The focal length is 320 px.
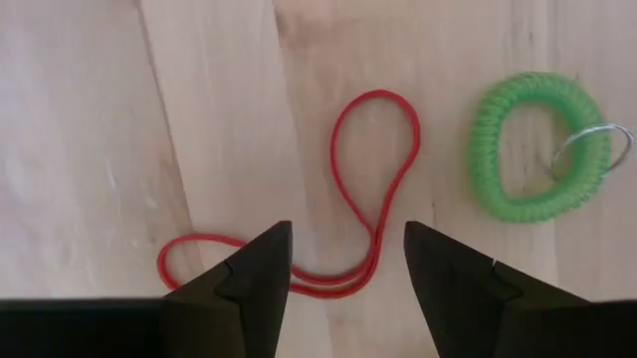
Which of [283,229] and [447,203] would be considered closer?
[283,229]

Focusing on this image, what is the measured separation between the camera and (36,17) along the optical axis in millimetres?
113

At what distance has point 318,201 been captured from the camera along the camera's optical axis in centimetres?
12.2

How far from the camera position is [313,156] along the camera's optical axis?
119 mm

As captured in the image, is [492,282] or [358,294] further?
[358,294]

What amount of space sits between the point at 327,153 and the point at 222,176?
0.041m

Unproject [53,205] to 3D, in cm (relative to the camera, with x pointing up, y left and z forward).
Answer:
(-0.9, 10.5, 12.5)

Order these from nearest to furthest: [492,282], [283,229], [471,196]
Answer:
[492,282] < [283,229] < [471,196]

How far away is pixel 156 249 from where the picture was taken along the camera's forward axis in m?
0.127

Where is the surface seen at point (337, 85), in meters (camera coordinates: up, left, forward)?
(0.035, -0.006, 0.115)

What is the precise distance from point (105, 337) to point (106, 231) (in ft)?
0.358

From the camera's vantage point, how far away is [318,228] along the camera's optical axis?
0.124 meters

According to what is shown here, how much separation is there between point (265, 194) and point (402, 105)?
0.060m

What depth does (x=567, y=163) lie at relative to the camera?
0.380 ft

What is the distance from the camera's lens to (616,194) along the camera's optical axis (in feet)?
0.388

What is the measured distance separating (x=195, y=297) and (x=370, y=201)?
0.249ft

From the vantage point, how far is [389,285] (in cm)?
12.7
